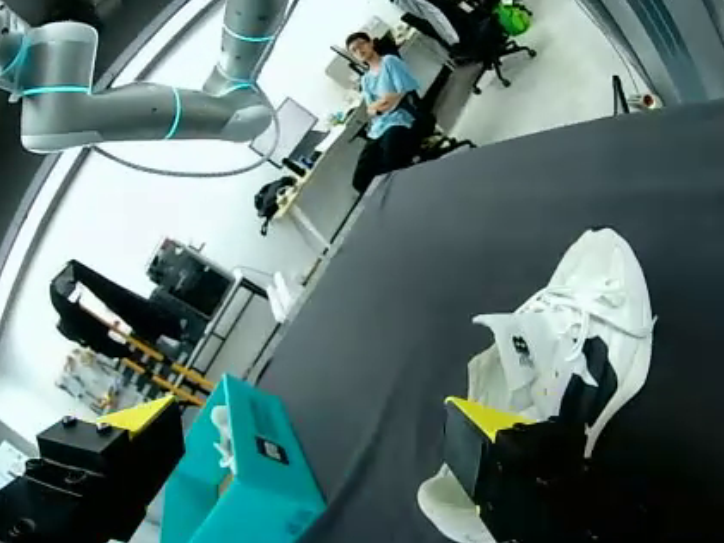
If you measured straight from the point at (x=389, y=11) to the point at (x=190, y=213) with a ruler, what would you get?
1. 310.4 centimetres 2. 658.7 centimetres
1. 310.4 centimetres
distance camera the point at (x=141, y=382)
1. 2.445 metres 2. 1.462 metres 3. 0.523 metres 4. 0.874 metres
1. 2.445 metres
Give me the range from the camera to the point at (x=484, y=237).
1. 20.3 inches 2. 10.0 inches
1. 20.3 inches
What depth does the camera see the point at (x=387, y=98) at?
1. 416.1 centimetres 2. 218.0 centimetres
2. 218.0 centimetres
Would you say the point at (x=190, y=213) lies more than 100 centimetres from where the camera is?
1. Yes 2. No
1. Yes
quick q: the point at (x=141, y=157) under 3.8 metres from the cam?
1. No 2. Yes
2. Yes
